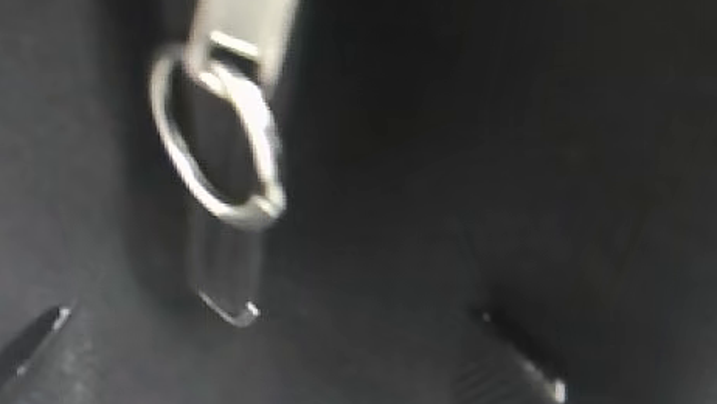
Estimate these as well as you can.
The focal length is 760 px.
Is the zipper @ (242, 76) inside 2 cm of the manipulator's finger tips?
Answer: no
